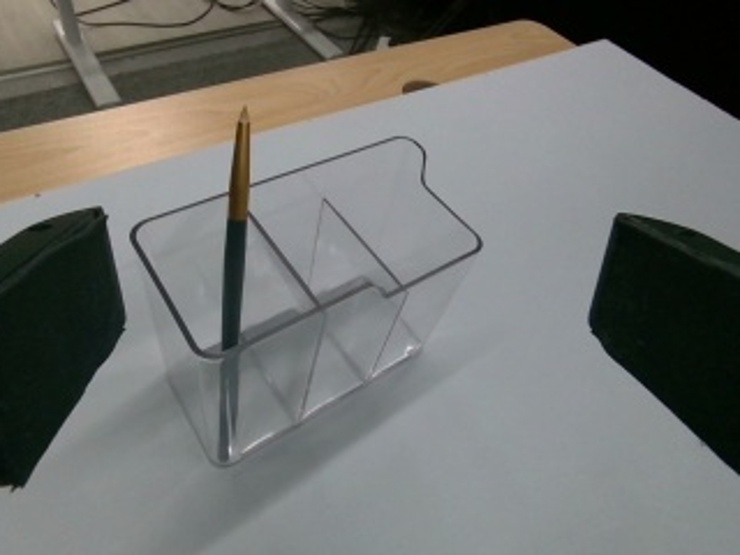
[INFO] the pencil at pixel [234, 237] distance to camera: 18.3 centimetres.
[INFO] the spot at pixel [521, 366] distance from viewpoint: 28.6 centimetres.
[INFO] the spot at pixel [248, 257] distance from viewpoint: 20.7 centimetres.
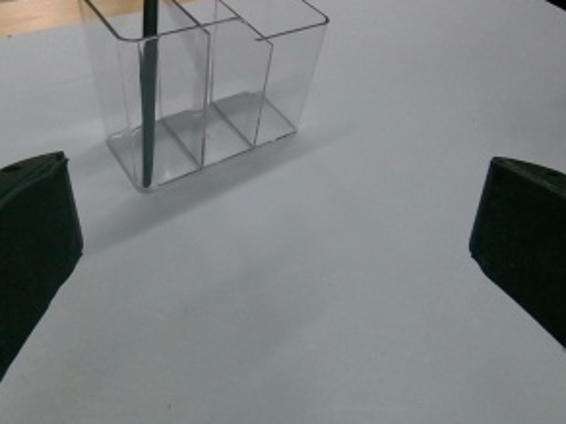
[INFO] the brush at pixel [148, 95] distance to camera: 20.0 centimetres.
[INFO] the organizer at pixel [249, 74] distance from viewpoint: 23.2 centimetres.
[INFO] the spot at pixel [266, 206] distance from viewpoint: 26.2 centimetres.
